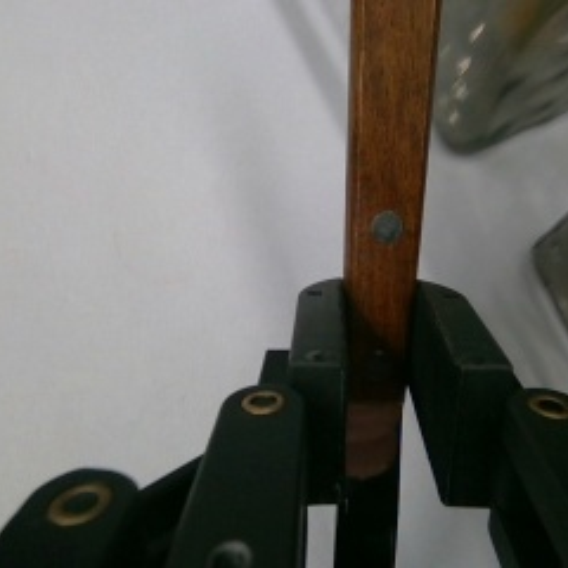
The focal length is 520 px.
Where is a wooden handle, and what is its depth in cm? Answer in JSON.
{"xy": [394, 24], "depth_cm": 7.6}
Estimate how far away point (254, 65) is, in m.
0.186
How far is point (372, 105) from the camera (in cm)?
8.0
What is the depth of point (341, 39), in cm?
18.8
